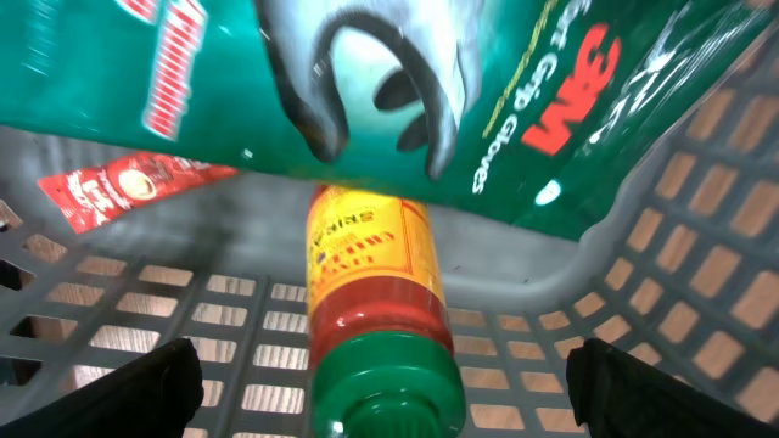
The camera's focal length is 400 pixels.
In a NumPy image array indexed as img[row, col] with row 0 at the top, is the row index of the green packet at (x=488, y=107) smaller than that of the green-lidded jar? yes
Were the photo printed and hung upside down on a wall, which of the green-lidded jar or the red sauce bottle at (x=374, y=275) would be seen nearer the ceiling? the green-lidded jar
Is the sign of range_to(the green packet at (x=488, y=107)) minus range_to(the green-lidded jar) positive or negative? positive
